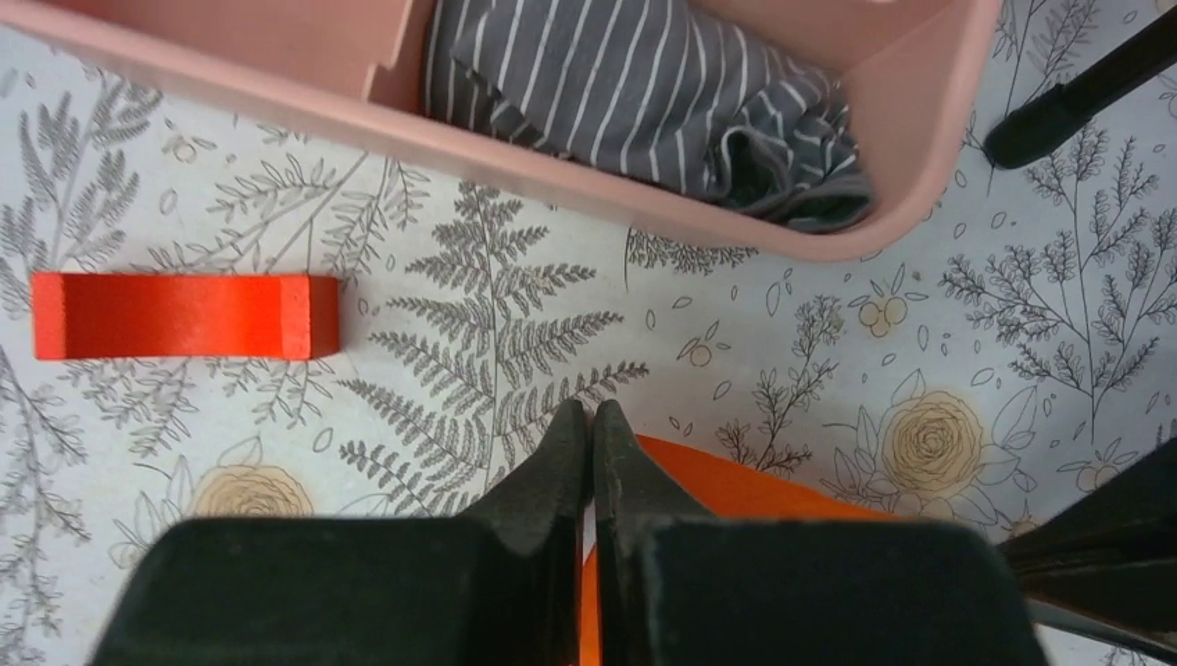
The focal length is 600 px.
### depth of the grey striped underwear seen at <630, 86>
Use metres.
0.134 m

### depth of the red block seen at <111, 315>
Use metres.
0.175 m

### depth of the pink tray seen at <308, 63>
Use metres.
0.184 m

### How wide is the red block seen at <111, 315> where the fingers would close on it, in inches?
1.0 in

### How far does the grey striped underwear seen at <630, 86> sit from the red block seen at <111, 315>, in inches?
6.4 in

